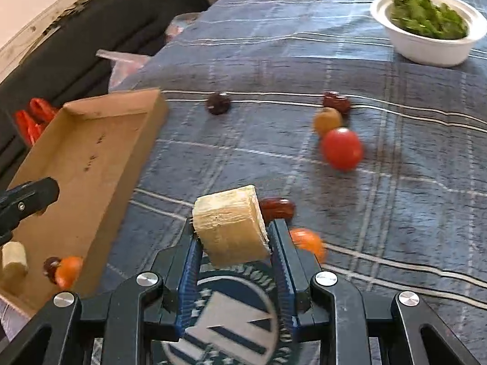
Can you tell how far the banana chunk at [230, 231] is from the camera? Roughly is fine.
Approximately 11 centimeters
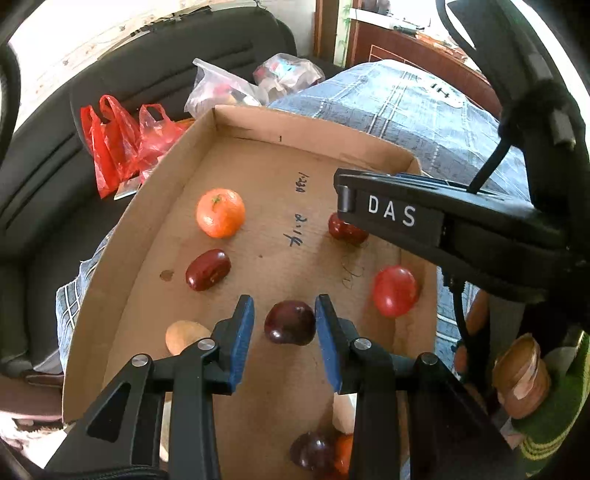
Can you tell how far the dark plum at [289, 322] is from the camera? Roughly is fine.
Approximately 12 centimeters
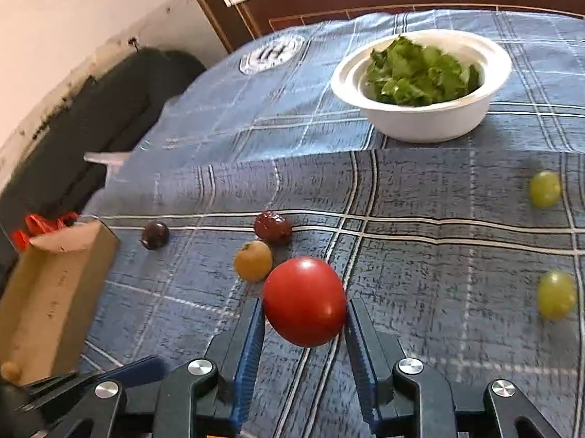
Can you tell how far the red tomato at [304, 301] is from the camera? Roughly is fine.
Approximately 11 centimeters
